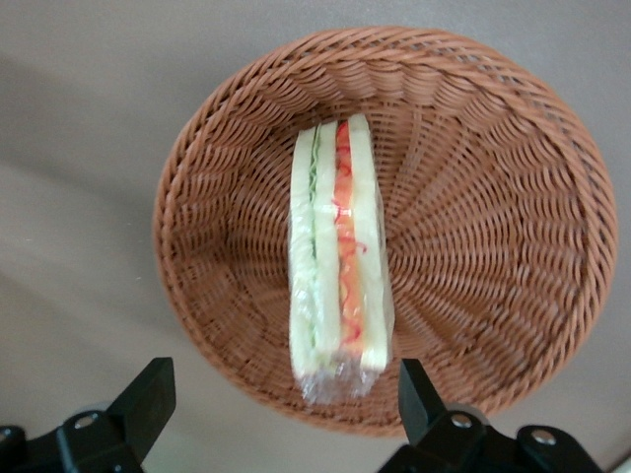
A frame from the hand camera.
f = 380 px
Increasing the gripper's distance from the sandwich requires a lateral move to the left.
If the robot picked up the basket at (473, 207), it would carry it to the sandwich by moving it to the left in the frame.
best vertical move in the frame to get closer to the basket at (473, 207): up
